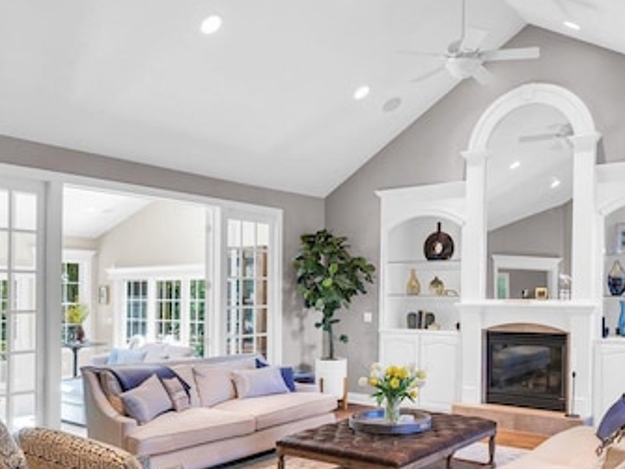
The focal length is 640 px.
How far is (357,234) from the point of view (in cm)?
818

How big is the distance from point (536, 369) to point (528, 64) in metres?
3.21

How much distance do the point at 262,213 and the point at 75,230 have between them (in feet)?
13.5

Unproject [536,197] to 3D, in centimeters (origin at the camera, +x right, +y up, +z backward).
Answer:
(253, 41, -709)

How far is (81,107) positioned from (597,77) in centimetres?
482

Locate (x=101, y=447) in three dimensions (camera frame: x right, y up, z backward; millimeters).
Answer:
(-683, -696, -2088)

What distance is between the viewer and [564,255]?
258 inches

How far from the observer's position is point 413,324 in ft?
25.5

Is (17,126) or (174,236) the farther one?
(174,236)

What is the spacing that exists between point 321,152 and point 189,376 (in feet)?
10.7

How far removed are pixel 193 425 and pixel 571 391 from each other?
12.3 ft

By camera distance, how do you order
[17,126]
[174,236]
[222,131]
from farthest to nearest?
[174,236], [222,131], [17,126]

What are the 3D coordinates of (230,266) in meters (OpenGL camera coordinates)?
(-0.92, -0.38, -7.36)

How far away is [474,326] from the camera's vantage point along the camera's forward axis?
685cm

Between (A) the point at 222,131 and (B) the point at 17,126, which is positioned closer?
(B) the point at 17,126

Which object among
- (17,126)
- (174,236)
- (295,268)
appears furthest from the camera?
(174,236)

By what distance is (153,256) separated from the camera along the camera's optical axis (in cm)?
997

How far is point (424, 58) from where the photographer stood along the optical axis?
676cm

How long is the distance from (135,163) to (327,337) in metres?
3.37

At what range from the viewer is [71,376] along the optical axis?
32.7ft

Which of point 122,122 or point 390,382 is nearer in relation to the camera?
point 390,382

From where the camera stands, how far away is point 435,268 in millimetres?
7857

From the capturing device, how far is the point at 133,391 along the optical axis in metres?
4.79
